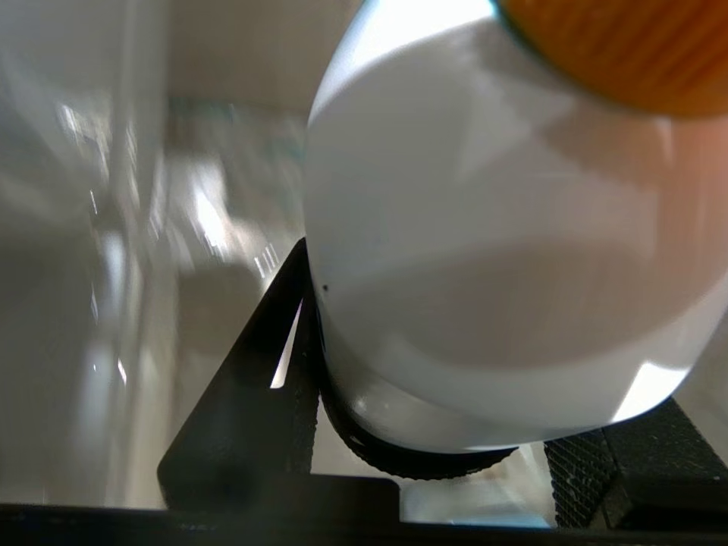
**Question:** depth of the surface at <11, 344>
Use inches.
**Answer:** Looks like 17.7 in.

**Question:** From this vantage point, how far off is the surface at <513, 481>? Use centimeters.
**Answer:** About 45.6 cm from the camera.

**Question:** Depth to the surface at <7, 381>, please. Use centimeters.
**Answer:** Looks like 44.2 cm.

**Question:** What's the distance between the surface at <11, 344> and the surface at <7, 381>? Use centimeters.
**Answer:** Somewhere around 3.3 cm.

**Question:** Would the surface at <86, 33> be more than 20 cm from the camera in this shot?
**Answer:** yes

